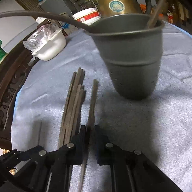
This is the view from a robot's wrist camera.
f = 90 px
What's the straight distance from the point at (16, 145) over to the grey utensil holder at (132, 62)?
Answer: 14.7 inches
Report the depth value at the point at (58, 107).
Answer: 7.0 inches
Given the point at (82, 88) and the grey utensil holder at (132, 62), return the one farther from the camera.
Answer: the point at (82, 88)
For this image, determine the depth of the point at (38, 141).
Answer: 6.1 inches
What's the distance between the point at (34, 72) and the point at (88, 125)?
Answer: 16.6 inches
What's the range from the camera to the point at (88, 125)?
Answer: 5.2 inches
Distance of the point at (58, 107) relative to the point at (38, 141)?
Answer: 3.8 inches
